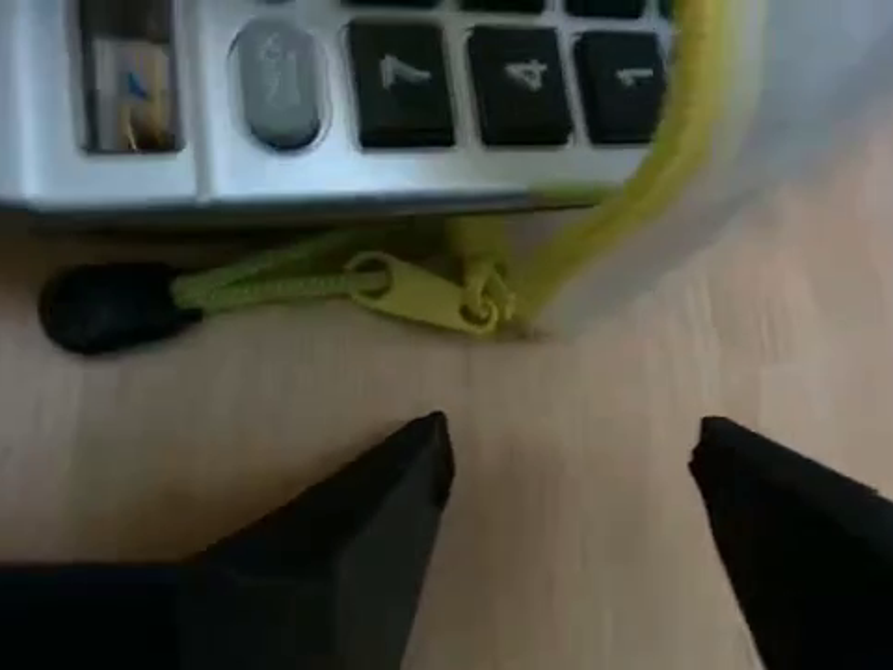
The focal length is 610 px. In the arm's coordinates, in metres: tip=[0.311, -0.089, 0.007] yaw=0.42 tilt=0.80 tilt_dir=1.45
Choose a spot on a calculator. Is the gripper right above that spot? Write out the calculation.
Calculator: at (105, 105)
Where the gripper would land: (523, 449)
Gap right in the picture ≈ -0.075 m
Gap up in the picture ≈ 0.033 m
Picture right, in the arm's axes = (cos(yaw), sin(yaw)) = (cos(0.42), sin(0.42)) = (0.913, 0.408)
Picture up, in the arm's axes = (-sin(yaw), cos(yaw)) = (-0.408, 0.913)
Move = gap right × picture right + gap up × picture up = -0.075 × (0.913, 0.408) + 0.033 × (-0.408, 0.913) = (-0.082, 0.000) m
Target = tip + move = (0.311, -0.089) + (-0.082, 0.000) = (0.229, -0.089) m
Distance to move = √((-0.082)² + 0.000²) = 0.082 m
Lined up (within 0.02 m)? 0.082 ≥ 0.02, so no
